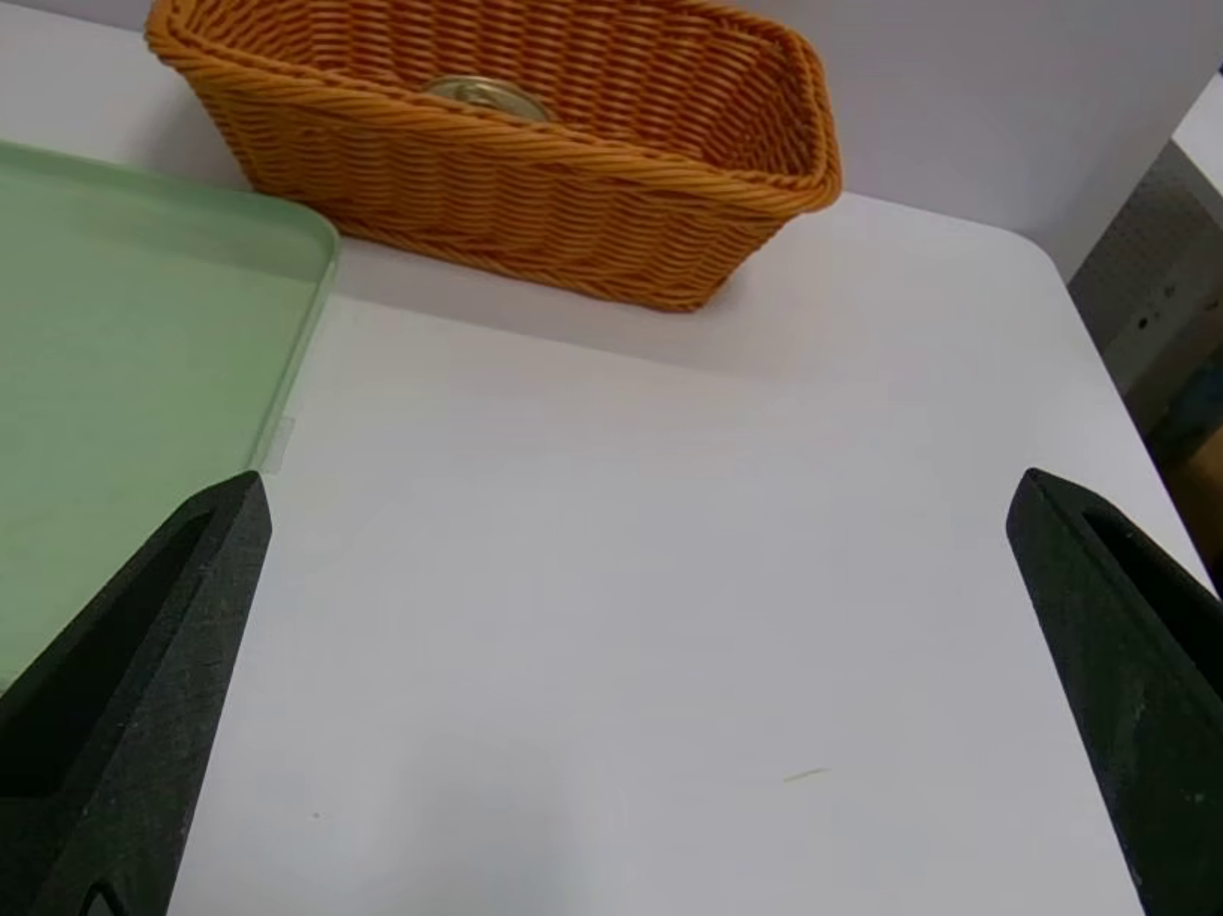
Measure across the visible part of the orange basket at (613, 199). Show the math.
Real size ≈ 25.8 cm
Edge pixels: (236, 155), (838, 155)
Apparent size = 838 - 236 = 602 px
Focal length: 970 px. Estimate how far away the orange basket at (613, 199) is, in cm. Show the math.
Depth = focal length * real size / apparent size = 970 * 25.8 / 602 = 41.6 cm
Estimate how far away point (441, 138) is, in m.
0.38
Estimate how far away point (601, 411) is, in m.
0.41
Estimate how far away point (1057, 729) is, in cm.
34.6
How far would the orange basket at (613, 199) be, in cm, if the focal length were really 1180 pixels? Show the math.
Depth = focal length * real size / apparent size = 1180 * 25.8 / 602 = 50.6 cm
